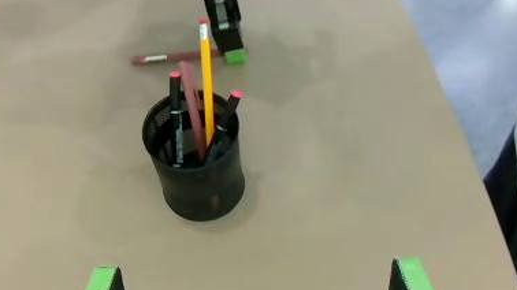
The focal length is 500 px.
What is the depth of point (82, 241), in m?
0.46
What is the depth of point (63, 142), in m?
0.53
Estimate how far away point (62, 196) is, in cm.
49.1
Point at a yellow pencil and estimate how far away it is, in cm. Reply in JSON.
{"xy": [208, 63], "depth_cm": 41.8}
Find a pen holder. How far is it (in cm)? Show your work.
Pixel: (201, 193)
Endpoints: (189, 116), (199, 221)
Size in pixels = √((199 - 189)² + (221 - 116)²) = 105 px
Real size ≈ 9.9 cm
Depth = focal length · real size / size in pixels = 500 · 9.9 / 105 = 47.1 cm
